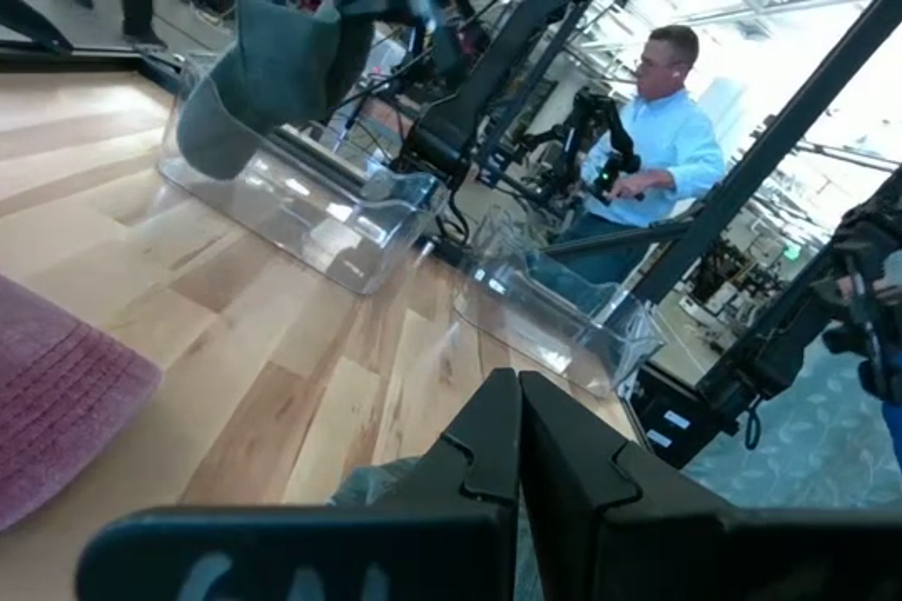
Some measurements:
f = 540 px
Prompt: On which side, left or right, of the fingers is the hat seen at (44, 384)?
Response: left

